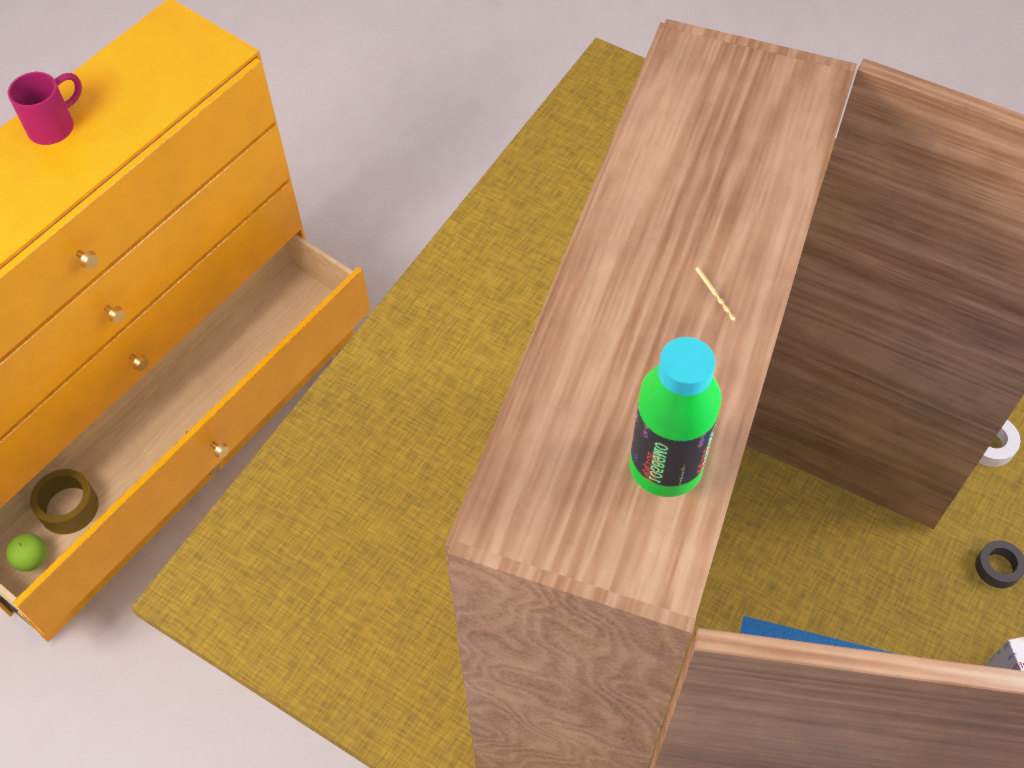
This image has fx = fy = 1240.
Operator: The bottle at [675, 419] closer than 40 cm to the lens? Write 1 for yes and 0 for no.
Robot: 0
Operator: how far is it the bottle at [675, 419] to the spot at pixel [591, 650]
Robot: Between the bottle at [675, 419] and the spot at pixel [591, 650], the distance is 19.6 cm.
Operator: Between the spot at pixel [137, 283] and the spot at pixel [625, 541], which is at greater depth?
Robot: Between the spot at pixel [137, 283] and the spot at pixel [625, 541], the greater distance from the camera belongs to the spot at pixel [137, 283].
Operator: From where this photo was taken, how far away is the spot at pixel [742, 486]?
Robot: The camera depth at the spot at pixel [742, 486] is 145.5 cm.
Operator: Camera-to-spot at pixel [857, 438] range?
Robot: The picture puts the spot at pixel [857, 438] at a depth of 135.3 cm.
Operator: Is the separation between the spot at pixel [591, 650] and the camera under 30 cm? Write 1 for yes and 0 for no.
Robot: 0
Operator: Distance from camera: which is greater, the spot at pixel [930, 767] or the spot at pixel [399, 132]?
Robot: Comparing how far the spot at pixel [930, 767] and the spot at pixel [399, 132] are from the camera, the farther is the spot at pixel [399, 132].
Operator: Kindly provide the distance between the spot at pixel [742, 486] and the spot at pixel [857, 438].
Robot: The real-world distance between the spot at pixel [742, 486] and the spot at pixel [857, 438] is approximately 15.9 cm.
